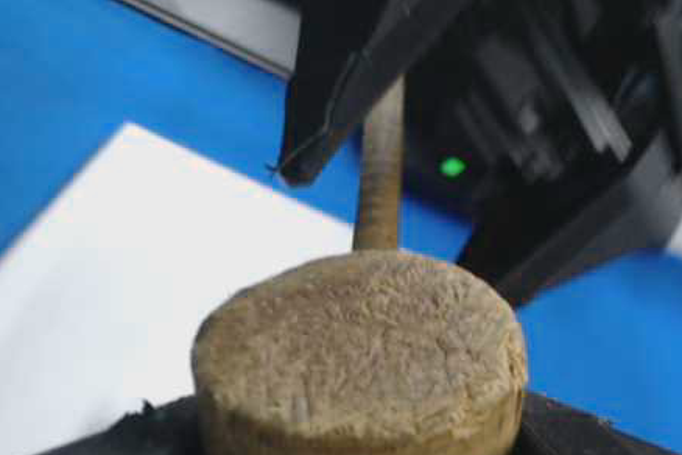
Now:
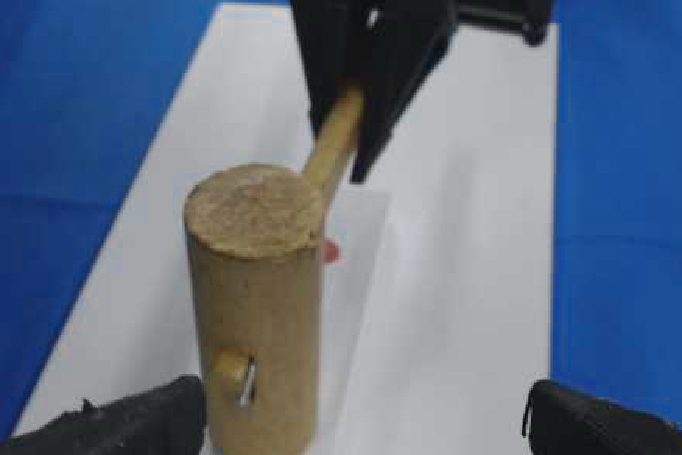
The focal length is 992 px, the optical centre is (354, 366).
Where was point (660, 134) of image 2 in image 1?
out of view
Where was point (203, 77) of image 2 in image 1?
[83, 209]
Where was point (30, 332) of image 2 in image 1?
out of view
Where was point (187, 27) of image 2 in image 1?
[85, 139]
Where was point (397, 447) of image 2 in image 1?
out of view
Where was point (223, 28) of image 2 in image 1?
[126, 157]
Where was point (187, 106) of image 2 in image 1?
[52, 240]
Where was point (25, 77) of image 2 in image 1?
out of view
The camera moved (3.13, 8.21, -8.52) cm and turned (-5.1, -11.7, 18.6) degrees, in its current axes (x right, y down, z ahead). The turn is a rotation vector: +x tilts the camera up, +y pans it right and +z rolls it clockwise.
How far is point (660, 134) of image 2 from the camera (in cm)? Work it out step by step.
Match in image 1: out of view, so can't triangulate
Depth by eye ~ 55.8 cm
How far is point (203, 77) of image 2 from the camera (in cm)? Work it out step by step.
Match in image 1: (83, 209)
Lens distortion: small
Without the rotation = (83, 209) rotated by (5.1, 11.7, -18.6) degrees = (238, 187)
Parallax in y = 187 - 77 = 110 px
Pixels from centre = 187 - 366 = -179 px
Depth = (focal length * move down - pixels from centre * move ahead) / parallax = (992 * 8.21 - (-179) * (-8.52)) / 110 = (8144.32 - 1525.08) / 110 = 6619.24 / 110 = 60.2 cm
